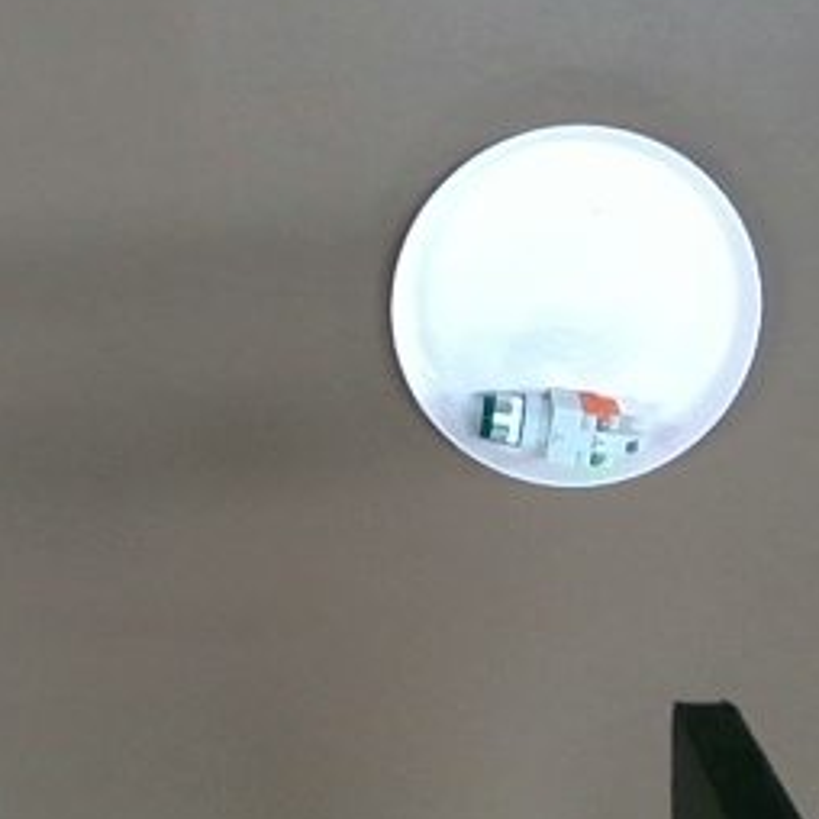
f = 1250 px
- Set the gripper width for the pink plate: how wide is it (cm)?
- Looks like 18.6 cm.
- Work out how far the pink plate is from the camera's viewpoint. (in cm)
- Estimated at 63.3 cm.
